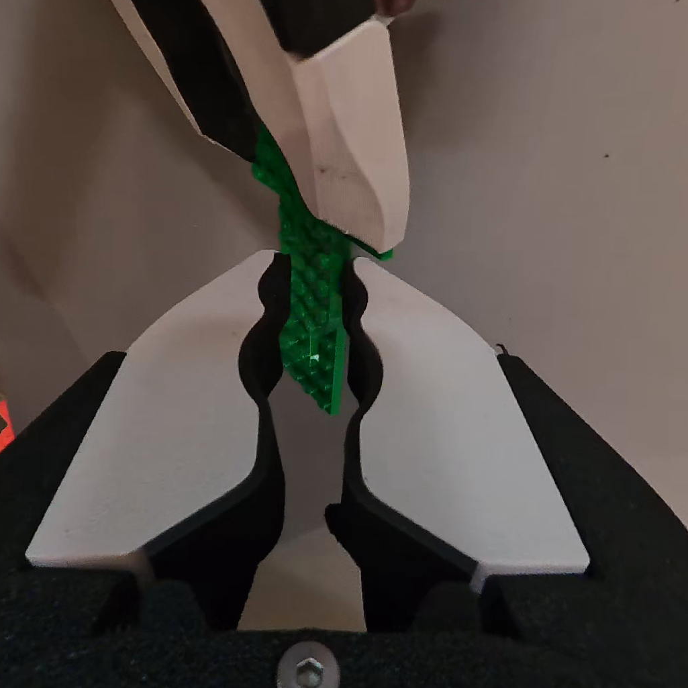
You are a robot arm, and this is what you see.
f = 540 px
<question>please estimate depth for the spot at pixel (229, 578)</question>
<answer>7.7 cm</answer>
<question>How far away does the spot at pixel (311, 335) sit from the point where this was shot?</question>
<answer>16.4 cm</answer>
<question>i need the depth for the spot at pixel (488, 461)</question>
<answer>7.8 cm</answer>
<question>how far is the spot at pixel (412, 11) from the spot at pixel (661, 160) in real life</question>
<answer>7.0 cm</answer>
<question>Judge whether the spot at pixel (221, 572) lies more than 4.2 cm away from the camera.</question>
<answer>Yes</answer>
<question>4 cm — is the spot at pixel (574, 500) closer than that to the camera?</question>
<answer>No</answer>
